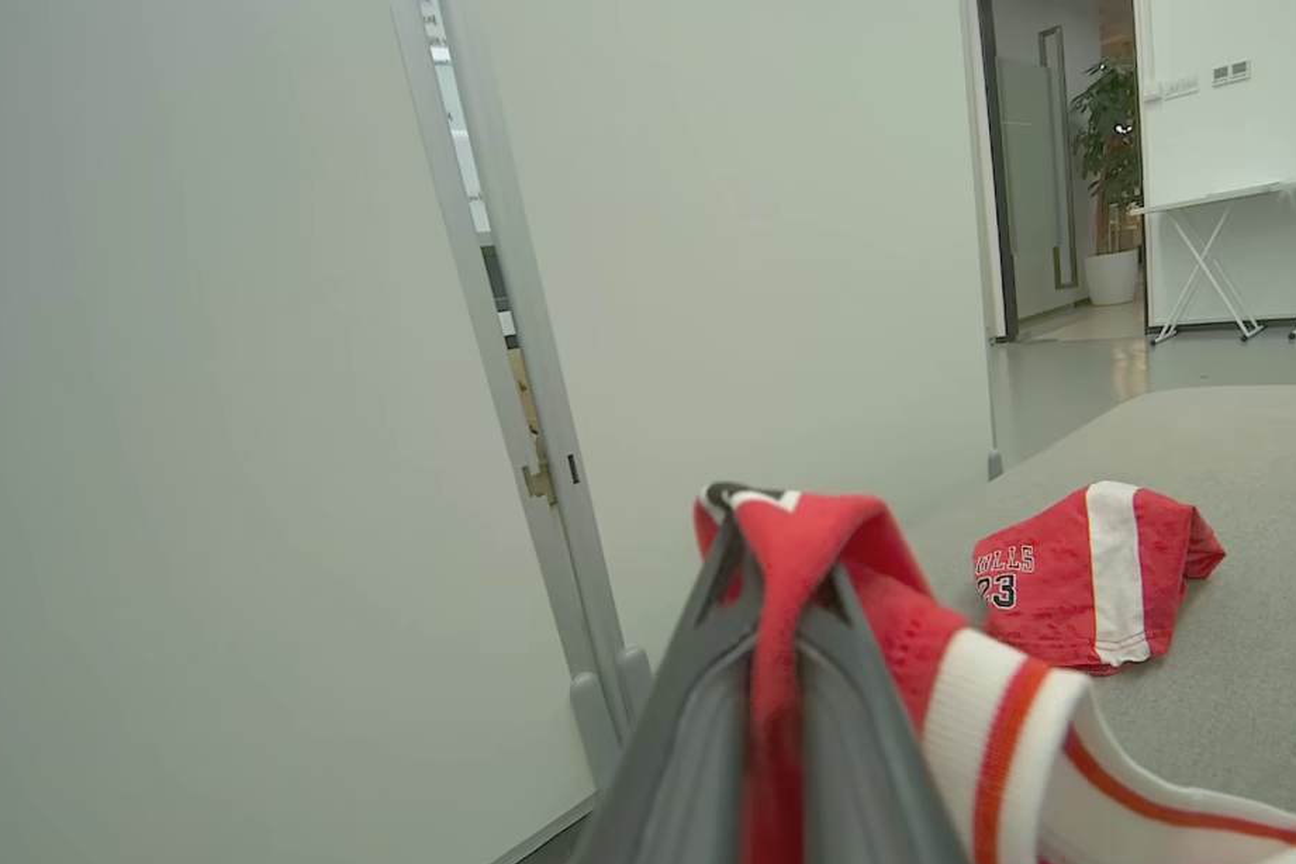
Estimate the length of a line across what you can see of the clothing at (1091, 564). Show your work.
True span ≈ 12.5 cm
Opposite edges: (1059, 501), (1141, 660)
Span in the image = √((1141 - 1059)² + (660 - 501)²) = 179 px
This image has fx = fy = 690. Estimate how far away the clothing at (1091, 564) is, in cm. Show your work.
Depth = focal length · true span / span in the image = 690 · 12.5 / 179 = 48.2 cm
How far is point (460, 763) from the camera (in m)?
0.734
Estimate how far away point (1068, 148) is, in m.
4.627
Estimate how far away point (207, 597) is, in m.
0.574
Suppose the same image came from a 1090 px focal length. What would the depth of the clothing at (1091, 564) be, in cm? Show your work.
Depth = focal length · true span / span in the image = 1090 · 12.5 / 179 = 76.1 cm
